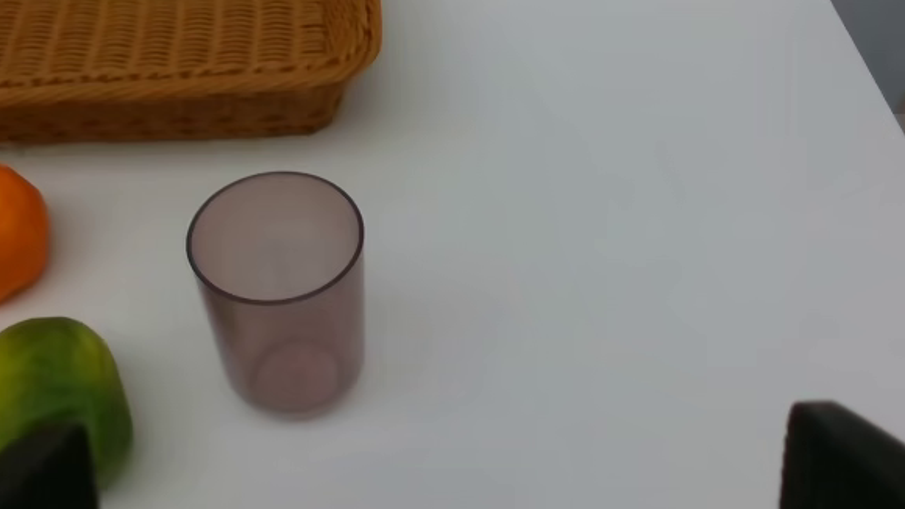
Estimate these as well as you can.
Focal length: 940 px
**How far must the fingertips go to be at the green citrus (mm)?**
around 289 mm

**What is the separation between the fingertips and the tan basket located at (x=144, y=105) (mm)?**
around 424 mm

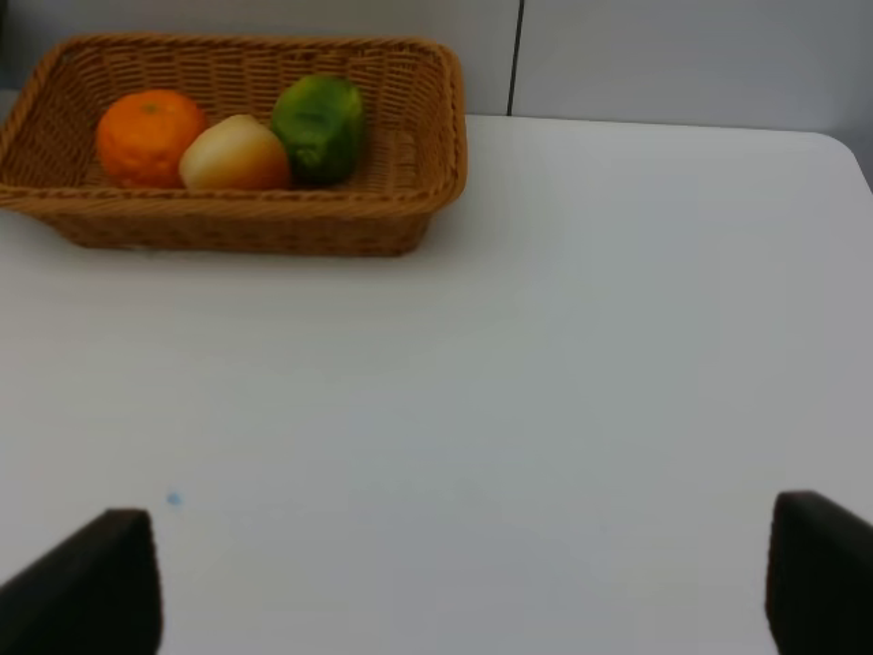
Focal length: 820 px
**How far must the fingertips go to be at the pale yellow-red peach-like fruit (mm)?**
around 445 mm

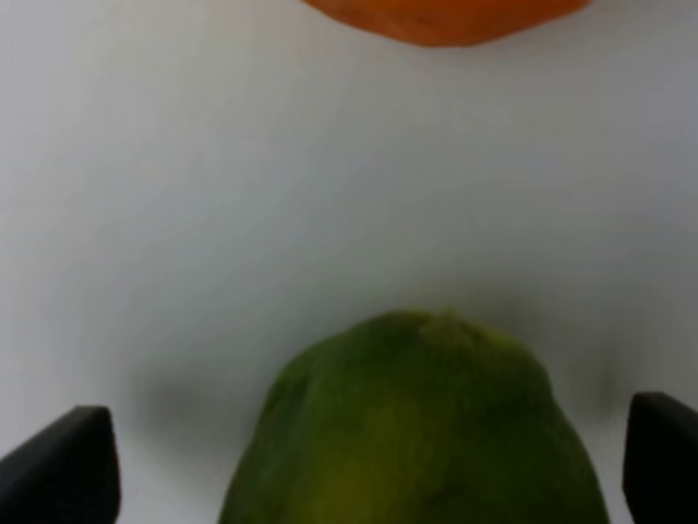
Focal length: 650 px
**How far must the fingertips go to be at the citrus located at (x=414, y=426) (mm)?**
around 31 mm

